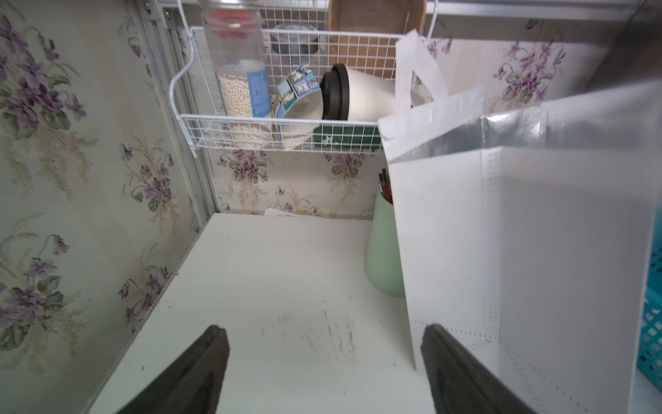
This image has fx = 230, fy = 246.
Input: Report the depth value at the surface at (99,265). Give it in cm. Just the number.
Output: 31.9
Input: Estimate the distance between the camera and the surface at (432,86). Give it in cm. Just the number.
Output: 24.2
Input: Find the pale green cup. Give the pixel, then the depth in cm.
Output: (383,251), 35.3cm
